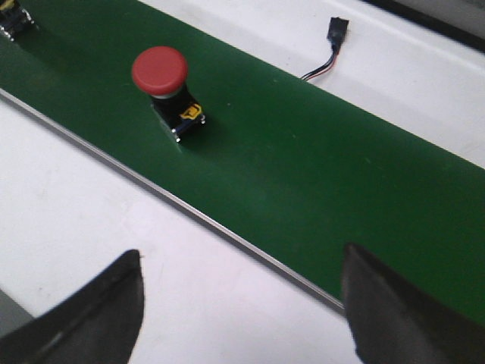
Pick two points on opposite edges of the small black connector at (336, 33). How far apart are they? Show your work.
Actual size ≈ 3.5 cm
Opposite edges: (332, 49), (340, 18)
Size in pixels = √((340 − 332)² + (49 − 18)²) = 32 px
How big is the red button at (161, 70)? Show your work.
Actual size ≈ 3.5 cm
Opposite edges: (132, 70), (187, 70)
Size in pixels = 187 − 132 = 55 px
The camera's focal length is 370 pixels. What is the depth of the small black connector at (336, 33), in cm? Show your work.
Depth = focal length × actual size ÷ size in pixels = 370 × 3.5 ÷ 32 = 40.5 cm
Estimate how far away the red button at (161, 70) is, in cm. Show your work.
Depth = focal length × actual size ÷ size in pixels = 370 × 3.5 ÷ 55 = 23.5 cm
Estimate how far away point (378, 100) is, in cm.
39.4
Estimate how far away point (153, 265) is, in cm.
34.9
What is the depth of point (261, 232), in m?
0.285
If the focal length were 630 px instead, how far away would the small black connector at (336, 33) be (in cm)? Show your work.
Depth = focal length × actual size ÷ size in pixels = 630 × 3.5 ÷ 32 = 68.9 cm
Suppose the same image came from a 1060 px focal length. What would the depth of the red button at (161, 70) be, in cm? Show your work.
Depth = focal length × actual size ÷ size in pixels = 1060 × 3.5 ÷ 55 = 67.5 cm
